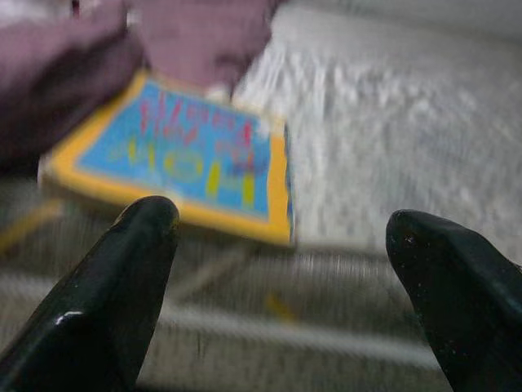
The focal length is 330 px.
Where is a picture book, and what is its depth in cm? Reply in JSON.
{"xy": [179, 155], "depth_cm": 25.8}
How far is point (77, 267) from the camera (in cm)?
6.4
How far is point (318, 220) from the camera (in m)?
0.262
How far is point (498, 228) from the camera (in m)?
0.294
